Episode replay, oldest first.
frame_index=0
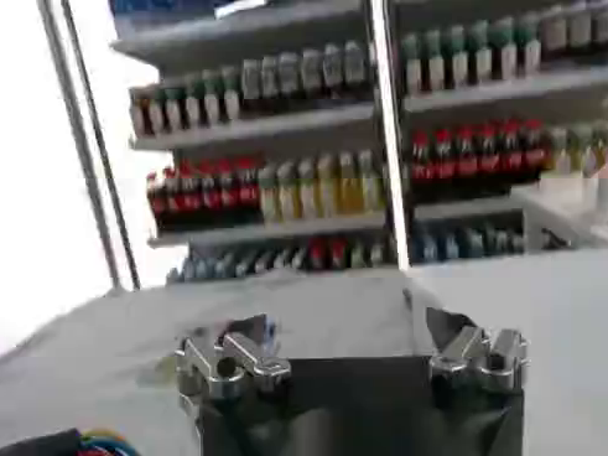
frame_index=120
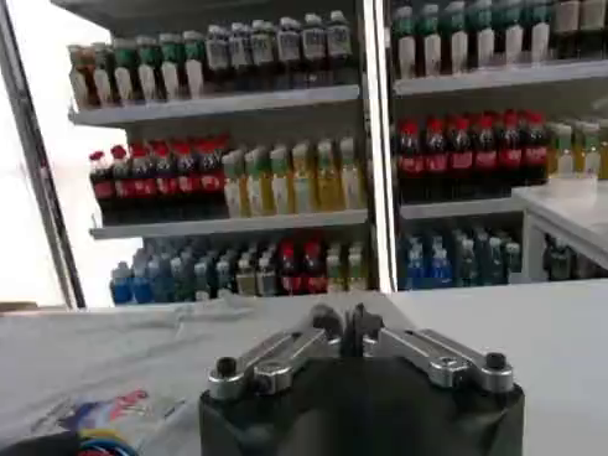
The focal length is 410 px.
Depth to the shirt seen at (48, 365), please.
42 centimeters
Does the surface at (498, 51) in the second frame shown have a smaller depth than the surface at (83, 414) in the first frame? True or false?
False
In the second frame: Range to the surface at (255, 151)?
129 centimeters
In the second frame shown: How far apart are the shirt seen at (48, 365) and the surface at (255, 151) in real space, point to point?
95 centimeters
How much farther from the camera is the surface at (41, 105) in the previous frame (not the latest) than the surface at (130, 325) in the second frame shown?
180 centimeters
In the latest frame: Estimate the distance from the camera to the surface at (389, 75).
105 centimeters
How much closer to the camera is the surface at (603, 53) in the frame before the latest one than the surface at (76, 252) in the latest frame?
103 centimeters
